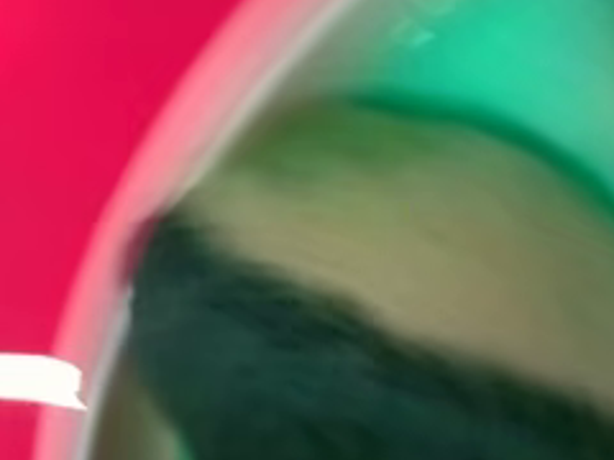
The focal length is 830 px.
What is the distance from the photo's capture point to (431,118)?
8.3cm

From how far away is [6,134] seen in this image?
87mm

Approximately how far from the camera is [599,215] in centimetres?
8.7

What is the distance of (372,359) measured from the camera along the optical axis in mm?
85

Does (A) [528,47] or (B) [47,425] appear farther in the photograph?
(B) [47,425]

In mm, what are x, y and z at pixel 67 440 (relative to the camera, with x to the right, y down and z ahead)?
(-30, 26, 103)

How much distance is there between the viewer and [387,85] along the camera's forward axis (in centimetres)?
8.2

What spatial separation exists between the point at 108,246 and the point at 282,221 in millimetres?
21

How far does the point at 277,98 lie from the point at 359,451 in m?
0.036

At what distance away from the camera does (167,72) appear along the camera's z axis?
83mm

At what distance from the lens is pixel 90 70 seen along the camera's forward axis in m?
0.084

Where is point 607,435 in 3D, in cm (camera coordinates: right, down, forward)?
(3.4, 2.3, 9.6)

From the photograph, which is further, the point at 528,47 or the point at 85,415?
the point at 85,415

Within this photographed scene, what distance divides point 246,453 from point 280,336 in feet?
0.039

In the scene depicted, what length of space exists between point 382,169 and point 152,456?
0.045 m

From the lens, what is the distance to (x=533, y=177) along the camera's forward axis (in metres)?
0.085

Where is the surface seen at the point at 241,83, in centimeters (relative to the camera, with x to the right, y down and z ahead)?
(-0.6, -1.5, 8.2)

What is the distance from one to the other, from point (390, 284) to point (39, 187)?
39 millimetres

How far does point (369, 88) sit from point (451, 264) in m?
0.020

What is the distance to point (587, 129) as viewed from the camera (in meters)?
0.084
